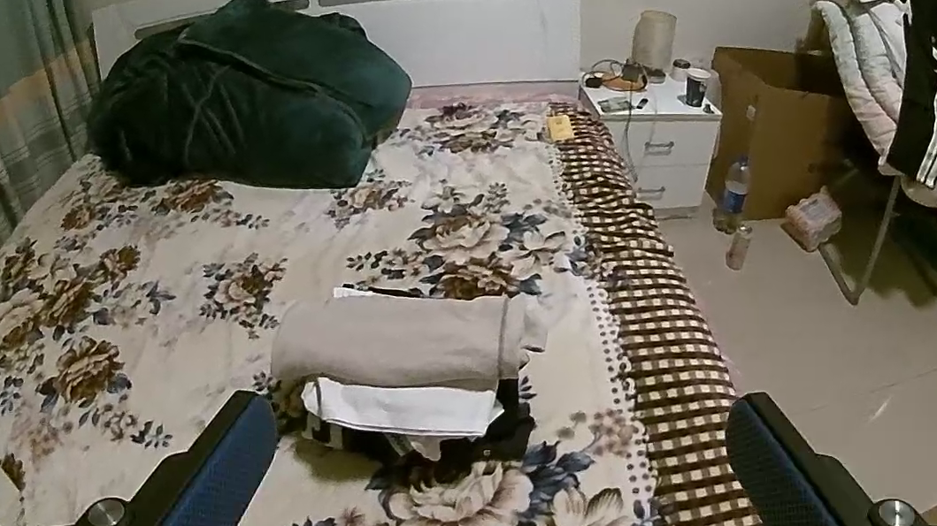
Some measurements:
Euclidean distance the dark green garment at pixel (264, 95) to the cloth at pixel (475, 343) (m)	1.01
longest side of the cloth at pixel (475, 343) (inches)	14
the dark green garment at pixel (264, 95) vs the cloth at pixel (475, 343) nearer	cloth
